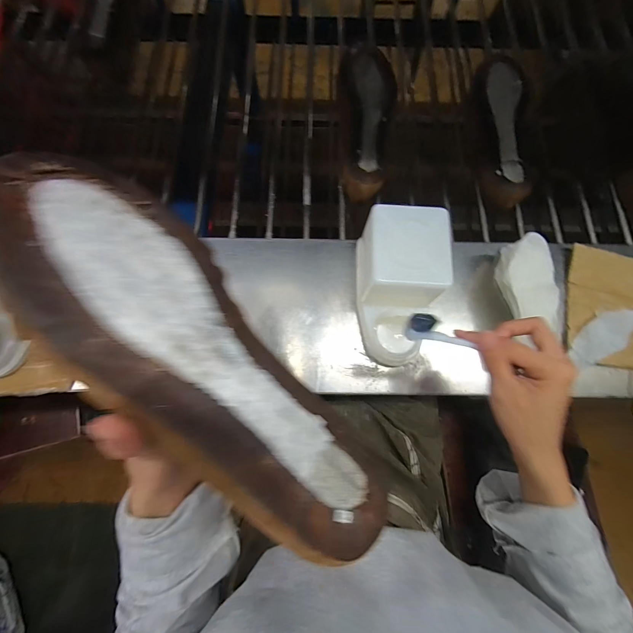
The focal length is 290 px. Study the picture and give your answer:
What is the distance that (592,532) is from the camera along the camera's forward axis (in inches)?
10.03

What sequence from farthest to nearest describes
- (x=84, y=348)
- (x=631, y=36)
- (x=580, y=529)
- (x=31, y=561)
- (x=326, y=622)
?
(x=31, y=561) > (x=631, y=36) > (x=580, y=529) > (x=326, y=622) > (x=84, y=348)

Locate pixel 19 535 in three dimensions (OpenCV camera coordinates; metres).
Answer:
(-1.030, 0.761, 1.015)

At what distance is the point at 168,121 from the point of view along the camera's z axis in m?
0.815

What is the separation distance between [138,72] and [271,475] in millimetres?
1000

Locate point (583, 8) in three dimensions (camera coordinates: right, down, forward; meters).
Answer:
(0.645, -0.745, 0.707)

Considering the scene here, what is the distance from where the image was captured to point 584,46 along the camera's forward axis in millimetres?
666

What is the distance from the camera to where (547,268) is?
1.259ft

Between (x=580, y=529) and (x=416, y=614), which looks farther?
(x=580, y=529)

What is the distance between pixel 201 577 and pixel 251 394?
0.204 metres

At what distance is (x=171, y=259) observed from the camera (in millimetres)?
163

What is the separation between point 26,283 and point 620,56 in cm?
109.9

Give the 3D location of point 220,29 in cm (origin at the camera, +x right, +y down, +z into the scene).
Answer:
(-22.3, -66.6, 67.7)

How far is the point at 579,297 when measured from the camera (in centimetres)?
44.0

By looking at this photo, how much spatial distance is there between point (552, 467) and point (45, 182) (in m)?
0.417

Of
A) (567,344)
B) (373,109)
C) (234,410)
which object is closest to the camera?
(234,410)

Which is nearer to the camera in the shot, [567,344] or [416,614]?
[416,614]

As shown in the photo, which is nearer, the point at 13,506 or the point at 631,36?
the point at 631,36

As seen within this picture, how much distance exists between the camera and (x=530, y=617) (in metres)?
0.222

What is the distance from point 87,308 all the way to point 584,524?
0.401 m

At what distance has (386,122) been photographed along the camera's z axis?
1.644 ft

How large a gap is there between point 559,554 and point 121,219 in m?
0.422

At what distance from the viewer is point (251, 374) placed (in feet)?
0.519
